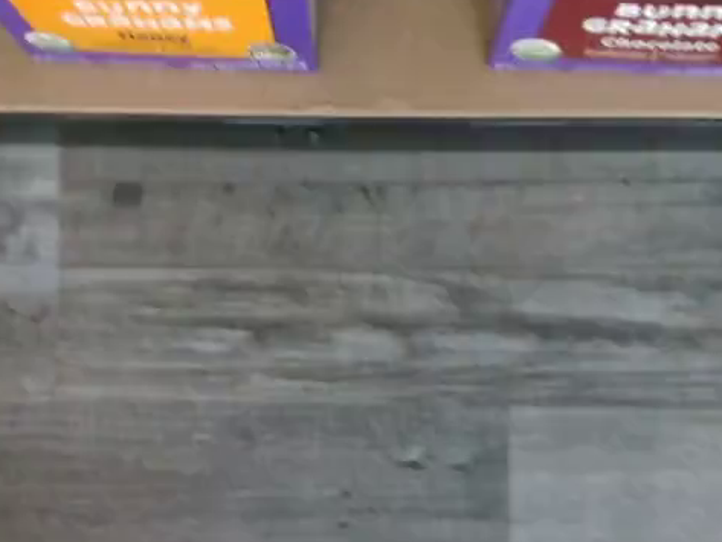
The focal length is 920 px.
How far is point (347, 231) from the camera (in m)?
0.508
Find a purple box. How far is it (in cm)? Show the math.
Position in the image: (196, 29)
Endpoints: (9, 31), (315, 31)
Size in pixels = 315 − 9 = 306 px
Real size ≈ 13.6 cm
Distance from the camera = focal length × real size ÷ size in pixels = 920 × 13.6 ÷ 306 = 40.9 cm
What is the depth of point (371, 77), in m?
0.443
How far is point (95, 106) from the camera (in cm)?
44.7
